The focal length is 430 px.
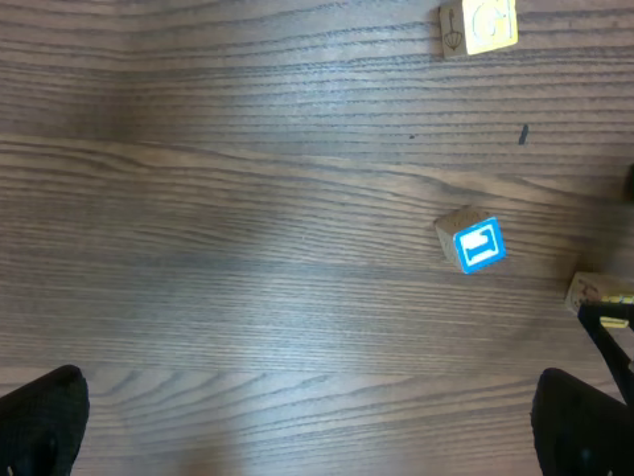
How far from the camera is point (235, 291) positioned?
0.30 metres

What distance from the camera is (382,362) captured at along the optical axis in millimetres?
334

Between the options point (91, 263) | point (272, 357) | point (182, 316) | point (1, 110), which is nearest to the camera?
point (1, 110)

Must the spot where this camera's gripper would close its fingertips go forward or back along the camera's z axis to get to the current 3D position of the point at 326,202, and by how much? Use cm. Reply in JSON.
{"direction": "forward", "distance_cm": 19.2}

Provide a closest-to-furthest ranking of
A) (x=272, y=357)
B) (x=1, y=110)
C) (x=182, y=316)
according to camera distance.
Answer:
1. (x=1, y=110)
2. (x=182, y=316)
3. (x=272, y=357)

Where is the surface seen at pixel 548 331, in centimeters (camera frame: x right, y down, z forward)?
(18.6, 7.5, 34.8)

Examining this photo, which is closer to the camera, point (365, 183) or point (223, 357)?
point (365, 183)

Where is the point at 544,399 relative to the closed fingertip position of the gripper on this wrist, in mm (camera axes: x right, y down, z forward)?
(52, 0, -4)

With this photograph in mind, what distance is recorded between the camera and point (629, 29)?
280mm

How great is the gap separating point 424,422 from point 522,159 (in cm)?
22.3

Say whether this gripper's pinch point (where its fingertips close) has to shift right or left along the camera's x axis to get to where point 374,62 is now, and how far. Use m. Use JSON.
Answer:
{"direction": "right", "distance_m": 0.039}

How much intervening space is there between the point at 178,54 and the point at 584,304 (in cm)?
32.0

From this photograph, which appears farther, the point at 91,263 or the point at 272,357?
the point at 272,357

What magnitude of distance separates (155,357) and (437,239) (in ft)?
0.72

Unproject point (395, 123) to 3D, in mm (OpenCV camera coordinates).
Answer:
(50, -73, 277)

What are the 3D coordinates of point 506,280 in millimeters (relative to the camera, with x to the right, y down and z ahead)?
(143, 32, 327)

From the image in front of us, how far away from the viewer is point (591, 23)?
0.28 meters

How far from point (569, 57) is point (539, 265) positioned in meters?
0.14

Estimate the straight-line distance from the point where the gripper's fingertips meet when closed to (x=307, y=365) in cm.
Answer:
23.8

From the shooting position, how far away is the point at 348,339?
1.060 feet

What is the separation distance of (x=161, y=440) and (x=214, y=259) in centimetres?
15.8

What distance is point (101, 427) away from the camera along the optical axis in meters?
0.32

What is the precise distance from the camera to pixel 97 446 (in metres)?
0.32

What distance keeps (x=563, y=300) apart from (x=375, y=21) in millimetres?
253

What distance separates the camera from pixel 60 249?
0.27 m

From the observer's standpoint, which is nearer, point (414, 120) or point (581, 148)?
point (414, 120)

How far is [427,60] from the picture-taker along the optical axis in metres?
0.27
